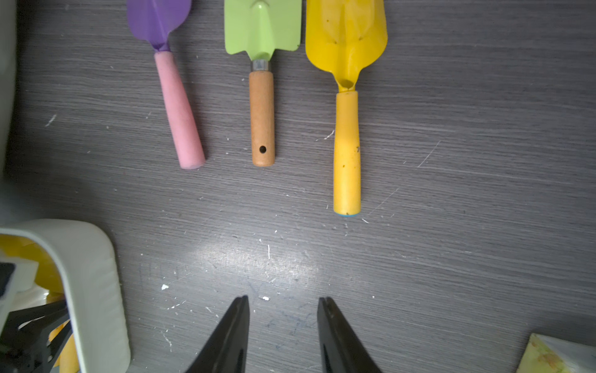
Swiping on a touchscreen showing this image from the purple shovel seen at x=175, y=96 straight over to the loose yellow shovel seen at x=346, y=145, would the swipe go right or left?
right

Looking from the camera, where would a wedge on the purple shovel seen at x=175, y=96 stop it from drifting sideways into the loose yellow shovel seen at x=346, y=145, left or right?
right

